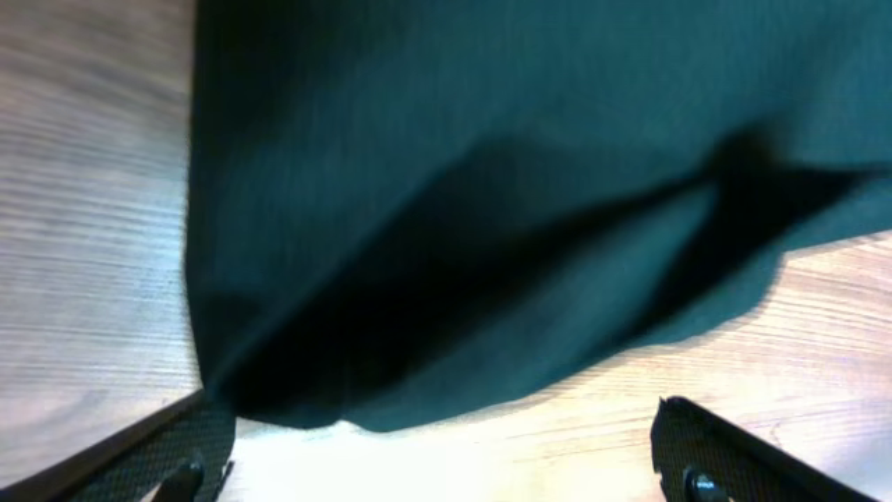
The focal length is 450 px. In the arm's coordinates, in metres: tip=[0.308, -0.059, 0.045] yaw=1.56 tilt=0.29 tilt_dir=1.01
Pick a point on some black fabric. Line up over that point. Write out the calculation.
Black fabric: pixel (512, 181)
Where the gripper would land: (400, 260)
Error right in the image ≈ 0.034 m
Error up in the image ≈ 0.023 m
Image right, in the arm's axes = (cos(yaw), sin(yaw)) = (cos(1.56), sin(1.56)) = (0.011, 1.000)
Image up, in the arm's axes = (-sin(yaw), cos(yaw)) = (-1.000, 0.011)
Move = error right * image right + error up * image up = 0.034 * (0.011, 1.000) + 0.023 * (-1.000, 0.011) = (-0.023, 0.034) m
Target = tip + move = (0.308, -0.059) + (-0.023, 0.034) = (0.285, -0.025) m
Distance to move = sqrt((-0.023)^2 + 0.034^2) = 0.041 m
Lined up already (within 0.02 m)? 0.041 >= 0.02, so no
